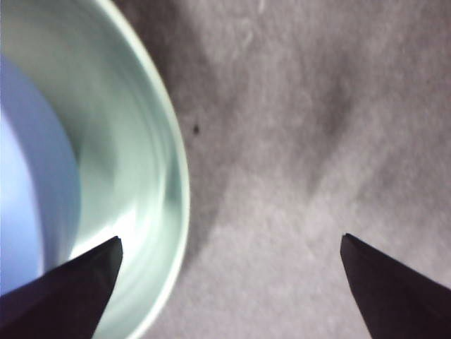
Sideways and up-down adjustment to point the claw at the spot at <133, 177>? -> left: 1.9 inches / up: 0.5 inches
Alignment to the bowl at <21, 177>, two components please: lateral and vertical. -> left: 2.2 inches / up: 1.6 inches
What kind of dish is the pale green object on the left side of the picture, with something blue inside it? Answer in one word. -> Bowl
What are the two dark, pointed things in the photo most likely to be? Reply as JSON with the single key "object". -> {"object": "gripper fingers"}
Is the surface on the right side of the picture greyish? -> Yes, it is.
